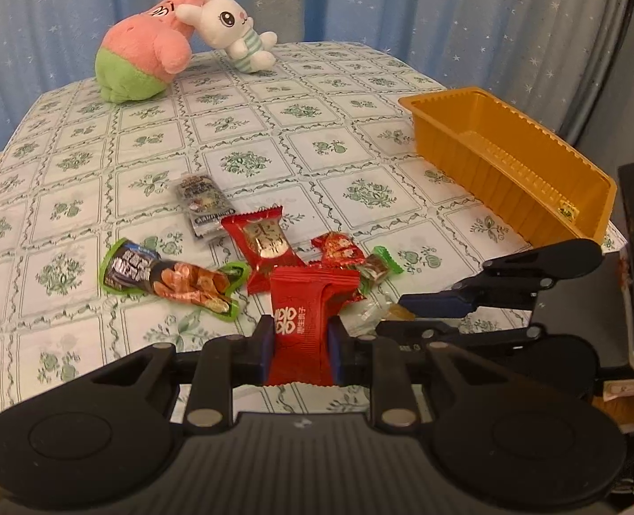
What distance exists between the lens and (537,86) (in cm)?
91.8

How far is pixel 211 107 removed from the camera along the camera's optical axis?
401 millimetres

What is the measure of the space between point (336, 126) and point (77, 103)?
1.440 ft

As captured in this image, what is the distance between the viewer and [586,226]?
1.009 feet

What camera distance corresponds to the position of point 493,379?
76mm

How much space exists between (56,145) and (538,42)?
1378 mm

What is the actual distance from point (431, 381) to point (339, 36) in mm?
887

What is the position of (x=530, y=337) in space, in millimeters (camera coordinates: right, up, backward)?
(102, -39, -132)

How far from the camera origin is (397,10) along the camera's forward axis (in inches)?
27.98

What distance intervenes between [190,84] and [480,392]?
1.804 feet

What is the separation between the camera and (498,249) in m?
0.289

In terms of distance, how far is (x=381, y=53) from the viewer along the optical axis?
2.147 ft

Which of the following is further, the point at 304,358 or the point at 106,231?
the point at 106,231

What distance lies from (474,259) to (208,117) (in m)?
0.348

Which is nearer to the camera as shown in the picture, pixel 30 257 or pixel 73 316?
pixel 73 316

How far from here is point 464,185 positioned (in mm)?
341

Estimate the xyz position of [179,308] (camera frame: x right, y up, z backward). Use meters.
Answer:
(-0.097, -0.037, -0.219)

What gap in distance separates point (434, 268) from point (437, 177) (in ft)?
0.443

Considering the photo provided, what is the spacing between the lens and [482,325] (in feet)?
0.775

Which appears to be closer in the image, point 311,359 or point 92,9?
point 311,359

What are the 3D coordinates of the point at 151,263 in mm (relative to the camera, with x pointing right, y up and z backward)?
(-117, -5, -216)

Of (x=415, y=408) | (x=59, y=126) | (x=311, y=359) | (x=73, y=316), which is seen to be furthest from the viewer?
(x=59, y=126)

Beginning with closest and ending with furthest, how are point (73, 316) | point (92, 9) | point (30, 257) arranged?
point (73, 316), point (30, 257), point (92, 9)
